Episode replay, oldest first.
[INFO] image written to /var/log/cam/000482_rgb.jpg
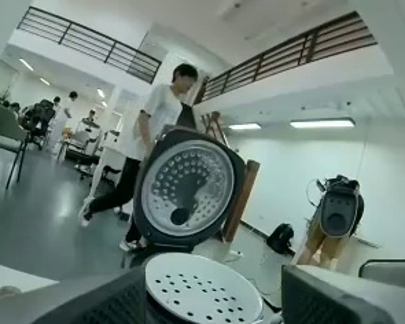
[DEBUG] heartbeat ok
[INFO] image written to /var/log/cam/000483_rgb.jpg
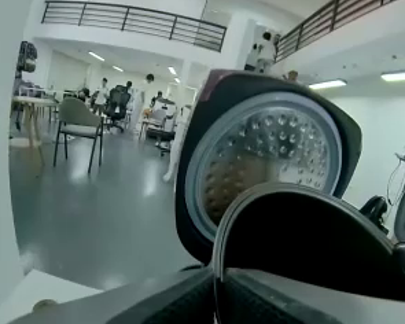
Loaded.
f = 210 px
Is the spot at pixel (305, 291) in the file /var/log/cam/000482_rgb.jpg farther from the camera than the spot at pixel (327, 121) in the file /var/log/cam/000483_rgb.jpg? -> No.
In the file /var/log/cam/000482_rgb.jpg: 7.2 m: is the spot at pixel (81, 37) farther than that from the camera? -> No.
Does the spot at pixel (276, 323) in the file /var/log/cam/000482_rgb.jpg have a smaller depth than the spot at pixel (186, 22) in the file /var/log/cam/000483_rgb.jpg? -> Yes.
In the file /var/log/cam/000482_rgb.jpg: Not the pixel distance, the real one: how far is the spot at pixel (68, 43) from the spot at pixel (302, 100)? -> ~5.71 m.
